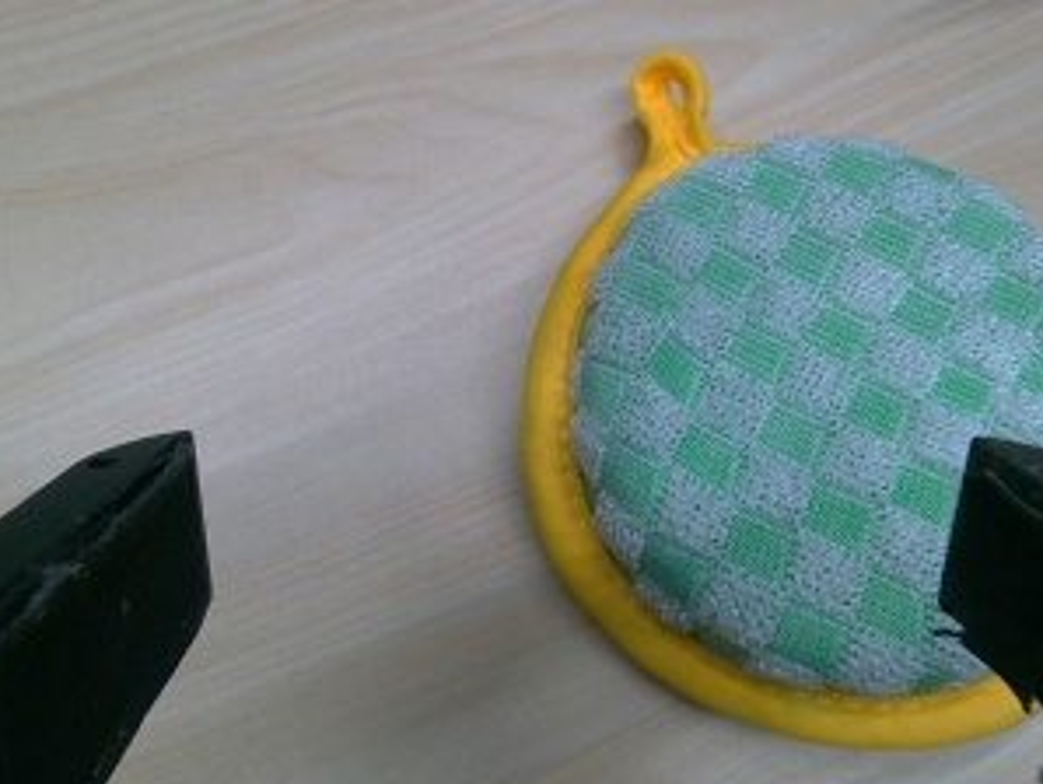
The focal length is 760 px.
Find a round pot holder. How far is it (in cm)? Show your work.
Position in the image: (820, 316)
Opposite edges: (715, 710), (945, 169)
Apparent span = √((945 − 715)² + (710 − 169)²) = 588 px
Physical span ≈ 11.3 cm
Distance from the camera = focal length × physical span / apparent span = 760 × 11.3 / 588 = 14.6 cm
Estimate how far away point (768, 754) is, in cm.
14.4
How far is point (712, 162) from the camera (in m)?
0.153
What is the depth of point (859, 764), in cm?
14.4
